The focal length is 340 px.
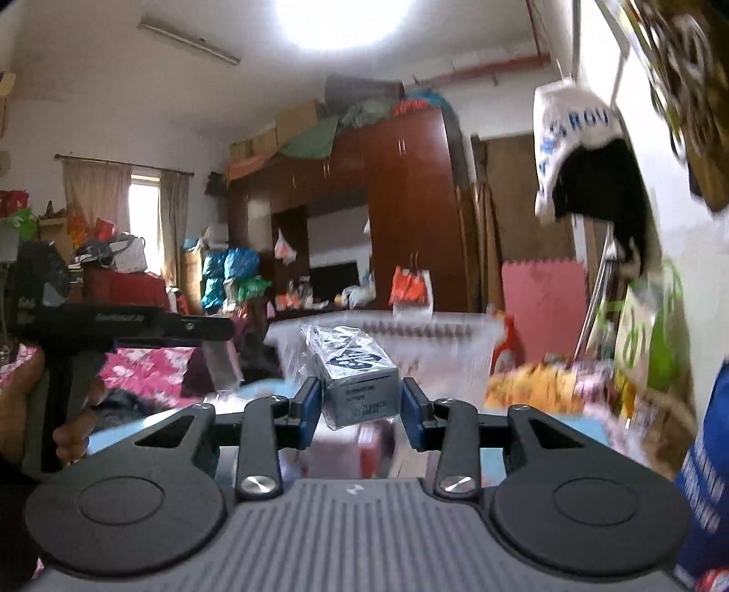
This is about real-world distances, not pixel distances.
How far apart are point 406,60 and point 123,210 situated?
3418mm

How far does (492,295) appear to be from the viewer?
8.737 ft

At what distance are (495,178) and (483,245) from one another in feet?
2.186

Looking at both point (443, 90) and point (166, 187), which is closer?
point (443, 90)

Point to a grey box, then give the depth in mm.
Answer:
(358, 378), 121 mm

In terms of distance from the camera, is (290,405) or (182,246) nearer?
(290,405)

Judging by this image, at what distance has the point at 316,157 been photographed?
9.980 ft

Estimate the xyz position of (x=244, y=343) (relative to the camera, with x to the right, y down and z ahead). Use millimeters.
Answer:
(-497, 165, 1404)

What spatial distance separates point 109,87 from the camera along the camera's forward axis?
2.261 metres

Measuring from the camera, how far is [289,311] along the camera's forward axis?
11.074ft

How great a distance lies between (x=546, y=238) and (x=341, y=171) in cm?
191.4

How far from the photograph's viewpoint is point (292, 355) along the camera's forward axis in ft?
1.370

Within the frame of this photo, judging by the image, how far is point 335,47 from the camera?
8.387 ft

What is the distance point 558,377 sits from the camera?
1041 mm

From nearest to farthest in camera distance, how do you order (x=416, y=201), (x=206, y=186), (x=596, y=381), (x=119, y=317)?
1. (x=119, y=317)
2. (x=596, y=381)
3. (x=416, y=201)
4. (x=206, y=186)

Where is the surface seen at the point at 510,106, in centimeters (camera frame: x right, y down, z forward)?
(141.6, -187.0, 258.8)

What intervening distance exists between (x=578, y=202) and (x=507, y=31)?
8.102 ft

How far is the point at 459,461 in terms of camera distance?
0.065 m
